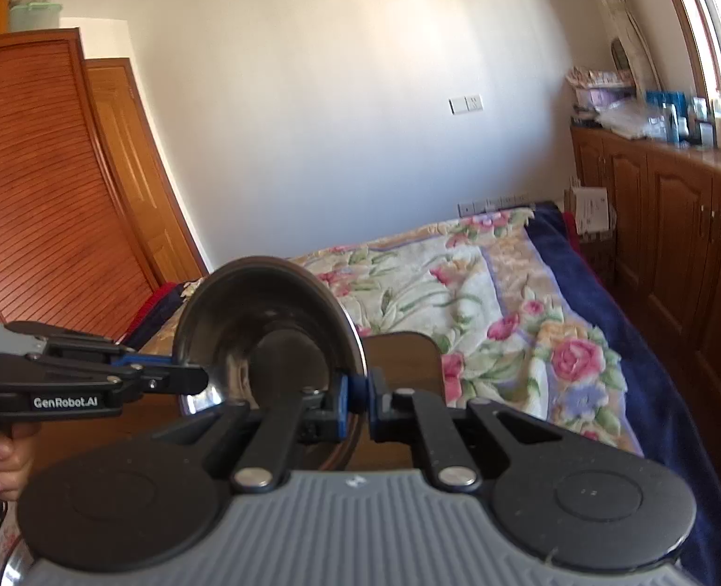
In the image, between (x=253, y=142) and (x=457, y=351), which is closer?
(x=457, y=351)

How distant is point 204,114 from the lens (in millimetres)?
1845

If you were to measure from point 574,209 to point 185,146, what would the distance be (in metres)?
2.388

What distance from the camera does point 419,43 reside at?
1483 millimetres

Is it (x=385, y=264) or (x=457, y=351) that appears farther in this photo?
(x=385, y=264)

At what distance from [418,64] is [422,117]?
305 millimetres

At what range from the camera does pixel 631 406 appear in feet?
1.375

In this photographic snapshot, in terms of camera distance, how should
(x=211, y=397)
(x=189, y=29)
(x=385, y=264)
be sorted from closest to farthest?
1. (x=211, y=397)
2. (x=385, y=264)
3. (x=189, y=29)

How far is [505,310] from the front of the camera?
75.9 centimetres

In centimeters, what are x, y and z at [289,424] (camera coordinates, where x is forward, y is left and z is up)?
(7.9, 1.7, -3.2)

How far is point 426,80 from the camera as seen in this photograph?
62.44 inches

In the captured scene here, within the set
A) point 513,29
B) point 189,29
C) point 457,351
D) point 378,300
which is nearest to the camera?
point 457,351

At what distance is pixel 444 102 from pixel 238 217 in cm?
147.0

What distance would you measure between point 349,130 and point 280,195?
59.0 centimetres

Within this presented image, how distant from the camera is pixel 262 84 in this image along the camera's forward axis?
171.7cm

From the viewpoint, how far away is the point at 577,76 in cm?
127.9

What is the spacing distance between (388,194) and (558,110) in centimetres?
113.0

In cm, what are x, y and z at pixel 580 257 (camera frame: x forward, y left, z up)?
(89.2, -66.1, 10.7)

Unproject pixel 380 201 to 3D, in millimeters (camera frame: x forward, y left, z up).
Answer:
(1970, -118, 531)

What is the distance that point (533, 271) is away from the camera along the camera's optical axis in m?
0.849

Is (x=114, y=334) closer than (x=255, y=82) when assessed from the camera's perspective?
Yes

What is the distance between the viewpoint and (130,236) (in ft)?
3.865

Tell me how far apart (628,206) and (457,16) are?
4.246 feet
